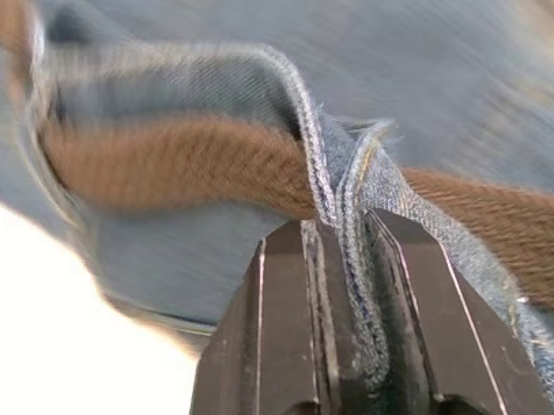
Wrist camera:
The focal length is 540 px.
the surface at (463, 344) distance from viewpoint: 61 mm
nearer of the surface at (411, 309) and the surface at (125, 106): The surface at (411, 309)
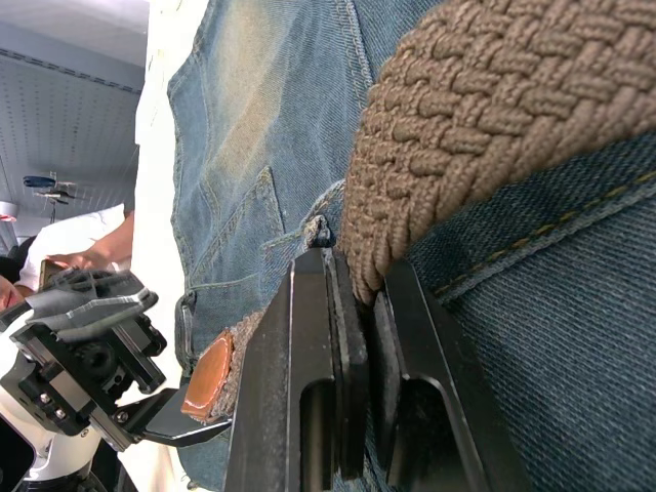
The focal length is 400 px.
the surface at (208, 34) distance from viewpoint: 356 mm
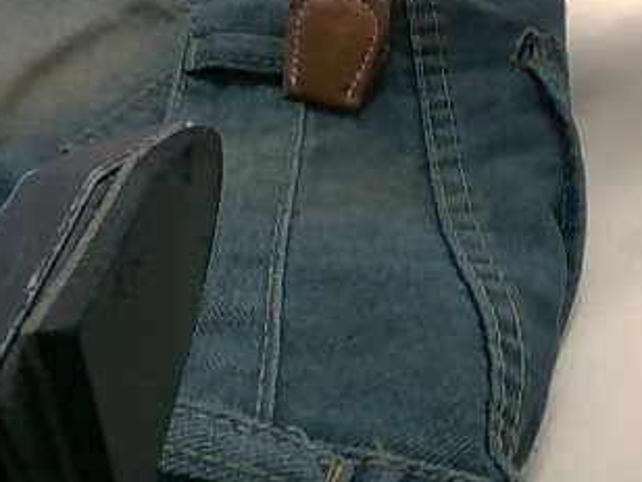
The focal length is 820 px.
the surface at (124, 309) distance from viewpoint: 72 mm
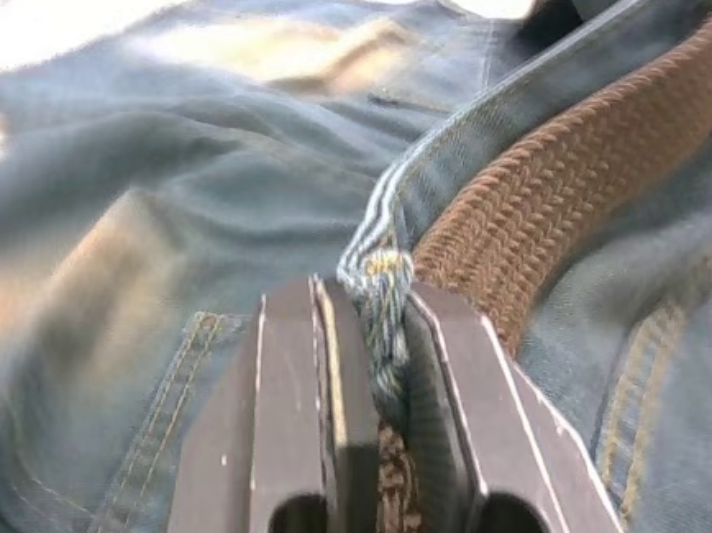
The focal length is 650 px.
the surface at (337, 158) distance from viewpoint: 267 mm
